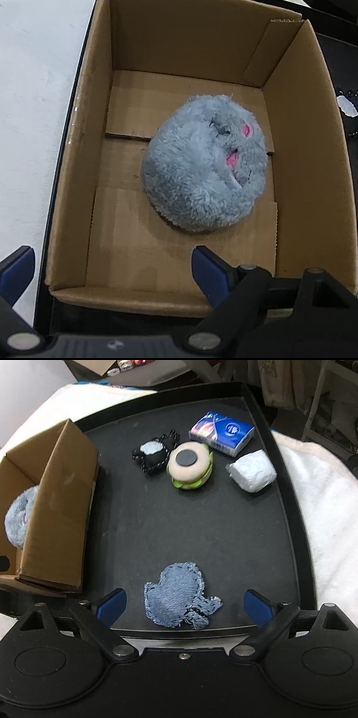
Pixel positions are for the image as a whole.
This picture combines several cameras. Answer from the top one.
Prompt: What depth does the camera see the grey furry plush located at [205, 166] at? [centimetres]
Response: 17.0 centimetres

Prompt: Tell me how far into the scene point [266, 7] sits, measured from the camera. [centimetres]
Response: 19.5 centimetres

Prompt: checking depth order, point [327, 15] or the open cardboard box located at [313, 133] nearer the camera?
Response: The open cardboard box located at [313, 133]

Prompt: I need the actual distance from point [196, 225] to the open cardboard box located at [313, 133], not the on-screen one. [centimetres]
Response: 10.1 centimetres

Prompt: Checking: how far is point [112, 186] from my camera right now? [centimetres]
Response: 22.2 centimetres

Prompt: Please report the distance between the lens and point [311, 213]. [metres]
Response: 0.188 metres

